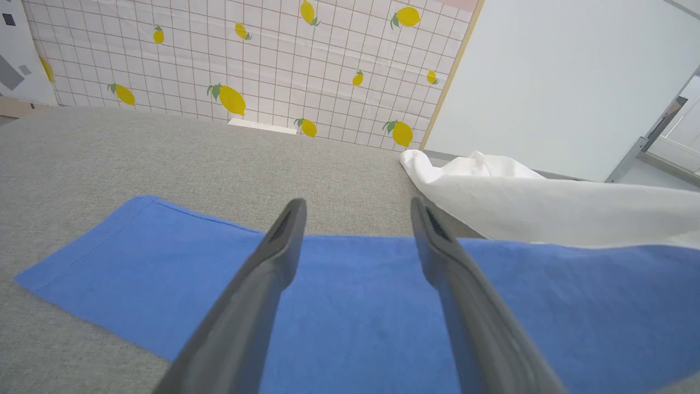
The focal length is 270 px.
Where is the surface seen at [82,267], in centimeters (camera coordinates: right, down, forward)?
(-19.1, 5.8, 18.5)

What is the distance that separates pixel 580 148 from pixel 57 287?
1.69 metres

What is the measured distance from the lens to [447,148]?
3.901 feet

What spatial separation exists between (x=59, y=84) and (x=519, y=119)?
5.540ft

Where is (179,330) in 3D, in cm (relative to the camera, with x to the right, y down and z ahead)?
(-11.0, 9.3, 17.1)

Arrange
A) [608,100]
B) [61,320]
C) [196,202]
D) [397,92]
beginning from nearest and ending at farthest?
[61,320]
[196,202]
[397,92]
[608,100]

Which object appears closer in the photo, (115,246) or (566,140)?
(115,246)

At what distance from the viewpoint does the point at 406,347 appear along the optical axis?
0.19 metres

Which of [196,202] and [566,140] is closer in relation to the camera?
[196,202]

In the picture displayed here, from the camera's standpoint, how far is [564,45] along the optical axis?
954 mm

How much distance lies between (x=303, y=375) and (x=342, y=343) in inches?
1.26

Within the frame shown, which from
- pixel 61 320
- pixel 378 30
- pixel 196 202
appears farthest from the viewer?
pixel 378 30

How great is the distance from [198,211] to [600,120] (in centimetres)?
157.3

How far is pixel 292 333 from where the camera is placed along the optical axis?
0.610 feet

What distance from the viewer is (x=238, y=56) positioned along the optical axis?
815 mm

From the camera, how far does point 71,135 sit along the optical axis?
0.32m

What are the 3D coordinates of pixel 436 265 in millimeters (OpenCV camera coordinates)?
(27, 25, 84)

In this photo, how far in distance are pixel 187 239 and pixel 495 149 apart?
1.28 m

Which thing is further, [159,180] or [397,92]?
[397,92]

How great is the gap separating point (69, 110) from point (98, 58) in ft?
2.08

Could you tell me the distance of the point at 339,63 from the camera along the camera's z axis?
0.84 metres

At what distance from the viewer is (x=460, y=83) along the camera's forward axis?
3.345 feet

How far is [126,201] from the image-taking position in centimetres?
24.5
